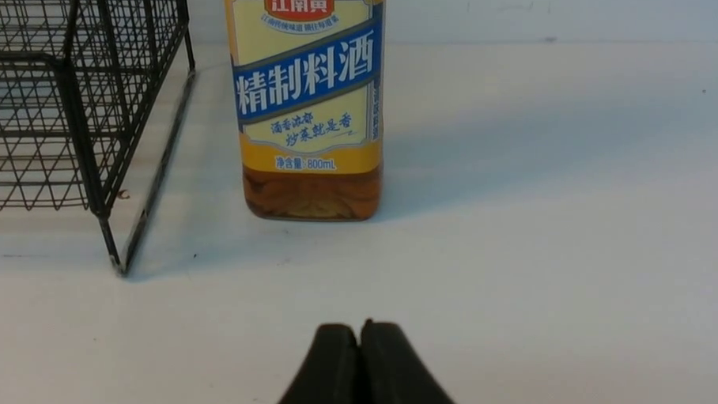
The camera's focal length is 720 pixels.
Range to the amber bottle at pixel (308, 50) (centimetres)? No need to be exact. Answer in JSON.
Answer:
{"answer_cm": 33}
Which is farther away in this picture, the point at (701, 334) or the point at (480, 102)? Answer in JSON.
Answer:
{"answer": "point at (480, 102)"}
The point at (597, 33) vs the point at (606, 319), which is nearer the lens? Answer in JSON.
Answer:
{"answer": "point at (606, 319)"}
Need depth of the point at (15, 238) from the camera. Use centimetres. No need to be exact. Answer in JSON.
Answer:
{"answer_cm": 38}
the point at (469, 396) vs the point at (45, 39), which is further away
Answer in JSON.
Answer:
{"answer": "point at (45, 39)"}
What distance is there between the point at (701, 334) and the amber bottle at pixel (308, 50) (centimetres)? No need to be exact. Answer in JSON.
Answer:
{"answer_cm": 22}
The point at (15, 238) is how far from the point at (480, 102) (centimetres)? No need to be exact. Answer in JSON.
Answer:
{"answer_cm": 31}
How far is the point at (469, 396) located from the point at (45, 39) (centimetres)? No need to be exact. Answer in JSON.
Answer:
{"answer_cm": 44}
